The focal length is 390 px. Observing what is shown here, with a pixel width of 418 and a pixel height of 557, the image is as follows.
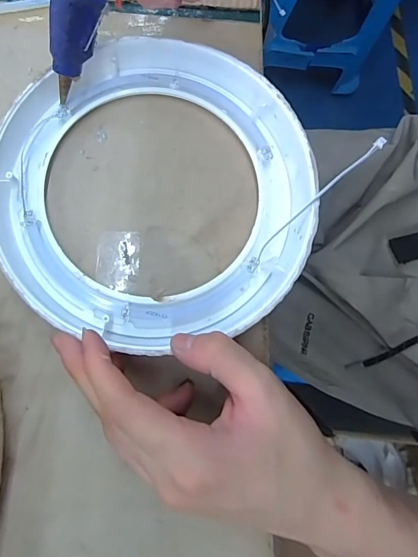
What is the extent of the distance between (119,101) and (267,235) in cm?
15.0

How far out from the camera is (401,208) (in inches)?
16.08

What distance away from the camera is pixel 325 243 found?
40.6cm

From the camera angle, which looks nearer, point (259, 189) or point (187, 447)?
point (187, 447)

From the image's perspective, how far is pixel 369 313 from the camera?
397 mm

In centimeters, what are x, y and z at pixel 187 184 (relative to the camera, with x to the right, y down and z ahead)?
(-1.7, -7.2, 28.2)

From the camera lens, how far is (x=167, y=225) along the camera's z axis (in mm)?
277

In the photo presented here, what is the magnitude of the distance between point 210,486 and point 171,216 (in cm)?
15.8

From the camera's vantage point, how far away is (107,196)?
271 millimetres

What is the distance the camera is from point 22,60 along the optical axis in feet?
0.87

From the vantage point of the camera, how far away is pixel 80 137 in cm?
26.9

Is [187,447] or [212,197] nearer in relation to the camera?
[187,447]

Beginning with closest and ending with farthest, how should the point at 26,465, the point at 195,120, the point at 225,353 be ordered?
1. the point at 225,353
2. the point at 26,465
3. the point at 195,120

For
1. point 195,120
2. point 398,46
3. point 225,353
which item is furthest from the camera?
point 398,46

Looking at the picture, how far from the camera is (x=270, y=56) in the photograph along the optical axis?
38.07 inches

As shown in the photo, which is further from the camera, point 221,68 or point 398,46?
point 398,46

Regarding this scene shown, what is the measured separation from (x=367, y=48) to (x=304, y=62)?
171 mm

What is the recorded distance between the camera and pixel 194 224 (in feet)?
0.92

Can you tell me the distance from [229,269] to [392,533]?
15.3cm

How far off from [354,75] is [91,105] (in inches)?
43.57

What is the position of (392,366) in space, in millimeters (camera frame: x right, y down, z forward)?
(166, 72, 419)

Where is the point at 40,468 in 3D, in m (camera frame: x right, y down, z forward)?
(-0.105, 0.110, 0.256)

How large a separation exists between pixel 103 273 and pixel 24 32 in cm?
21.1
